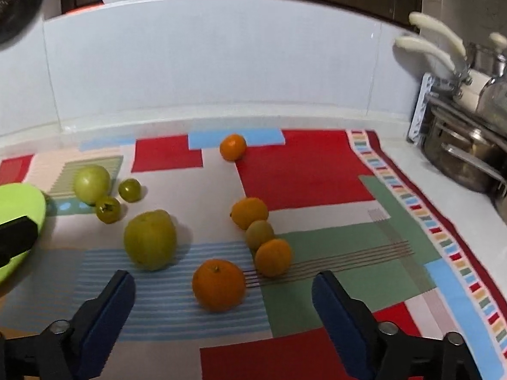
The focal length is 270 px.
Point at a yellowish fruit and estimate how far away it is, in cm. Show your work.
Position in the image: (149, 233)
Edges: (145, 212), (156, 269)
Size in pixels = sqrt((156 - 145)^2 + (269 - 212)^2) = 58 px
Actual size ≈ 5.0 cm
Depth = focal length * actual size / size in pixels = 270 * 5.0 / 58 = 23.3 cm
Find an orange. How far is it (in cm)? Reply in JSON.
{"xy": [218, 283], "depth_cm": 18.8}
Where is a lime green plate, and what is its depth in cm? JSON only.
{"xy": [8, 202], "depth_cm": 29.2}
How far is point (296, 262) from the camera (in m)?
0.242
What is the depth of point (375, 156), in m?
0.417
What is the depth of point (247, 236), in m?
0.251
